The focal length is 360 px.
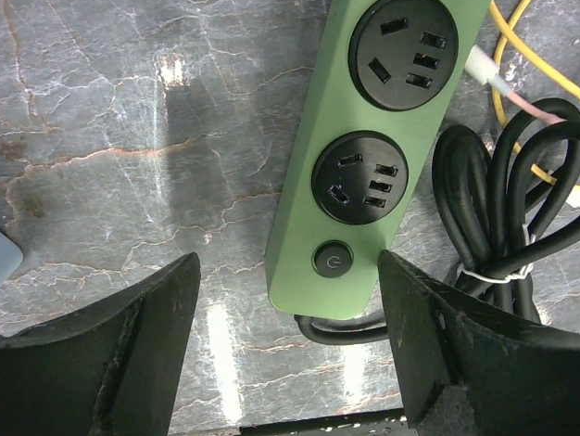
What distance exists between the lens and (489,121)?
6.34 inches

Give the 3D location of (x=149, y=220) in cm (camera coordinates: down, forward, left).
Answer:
(0.1, 16.6, 6.4)

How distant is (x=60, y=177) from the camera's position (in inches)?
6.07

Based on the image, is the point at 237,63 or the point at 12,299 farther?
the point at 12,299

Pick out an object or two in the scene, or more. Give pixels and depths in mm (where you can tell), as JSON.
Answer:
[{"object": "tied black cord", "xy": [510, 198]}, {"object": "yellow wire", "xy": [499, 106]}, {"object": "switch", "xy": [332, 260], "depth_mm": 148}]

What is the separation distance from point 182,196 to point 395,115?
0.314 ft

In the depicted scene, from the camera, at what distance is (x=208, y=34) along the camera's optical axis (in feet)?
0.449

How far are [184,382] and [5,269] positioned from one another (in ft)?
0.362

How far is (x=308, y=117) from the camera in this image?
0.134 metres

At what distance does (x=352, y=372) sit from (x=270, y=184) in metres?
0.132

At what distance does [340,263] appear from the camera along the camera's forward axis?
149 mm

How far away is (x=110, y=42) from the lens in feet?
0.442

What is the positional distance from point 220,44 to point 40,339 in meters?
0.116

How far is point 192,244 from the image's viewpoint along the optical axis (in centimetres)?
17.3

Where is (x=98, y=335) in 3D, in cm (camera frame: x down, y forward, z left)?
(2.4, 7.3, 3.9)

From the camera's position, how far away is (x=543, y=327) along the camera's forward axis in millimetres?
76

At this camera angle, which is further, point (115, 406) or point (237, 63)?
point (237, 63)
